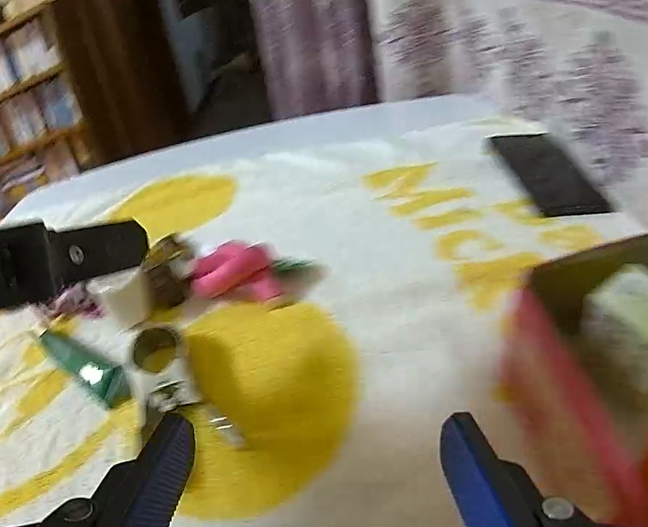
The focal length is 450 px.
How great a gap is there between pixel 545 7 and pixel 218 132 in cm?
244.9

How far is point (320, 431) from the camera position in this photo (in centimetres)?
20.8

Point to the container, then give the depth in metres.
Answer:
(564, 274), 0.197 metres

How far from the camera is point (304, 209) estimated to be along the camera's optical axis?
1.299 feet

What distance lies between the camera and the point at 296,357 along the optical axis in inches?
9.90

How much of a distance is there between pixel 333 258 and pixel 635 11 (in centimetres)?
31.1

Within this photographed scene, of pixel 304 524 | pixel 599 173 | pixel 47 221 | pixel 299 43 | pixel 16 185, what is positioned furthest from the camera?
pixel 16 185

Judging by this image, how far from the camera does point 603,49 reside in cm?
29.1

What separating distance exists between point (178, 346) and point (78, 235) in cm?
13.7

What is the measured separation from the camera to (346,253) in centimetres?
33.1

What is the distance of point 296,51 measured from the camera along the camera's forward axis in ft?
2.471

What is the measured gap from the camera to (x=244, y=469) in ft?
0.640

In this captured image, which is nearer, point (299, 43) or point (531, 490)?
point (531, 490)

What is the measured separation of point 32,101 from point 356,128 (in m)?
1.535

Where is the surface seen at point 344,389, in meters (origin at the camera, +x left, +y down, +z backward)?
(-0.011, 0.066, -0.227)

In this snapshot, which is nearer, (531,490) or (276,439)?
(531,490)

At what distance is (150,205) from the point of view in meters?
0.471

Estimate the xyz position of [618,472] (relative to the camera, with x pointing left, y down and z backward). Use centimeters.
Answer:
(-9.6, 6.5, -10.8)
